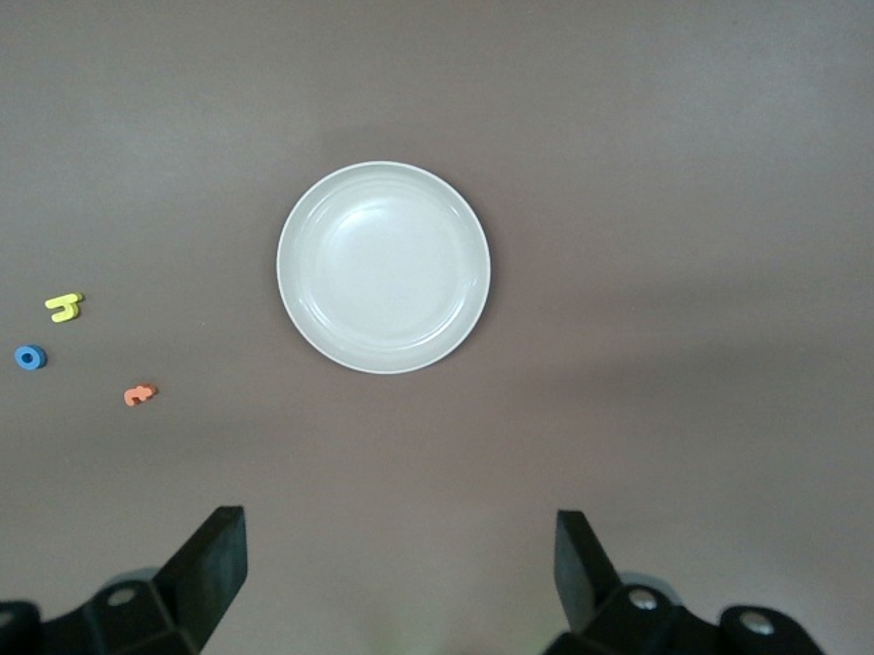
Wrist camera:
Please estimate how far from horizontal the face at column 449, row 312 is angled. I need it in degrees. 23
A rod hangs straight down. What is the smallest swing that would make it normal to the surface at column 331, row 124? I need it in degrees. 0
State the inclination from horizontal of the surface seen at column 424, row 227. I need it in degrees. 3
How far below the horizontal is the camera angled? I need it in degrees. 76
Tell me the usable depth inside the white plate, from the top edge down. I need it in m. 0.018
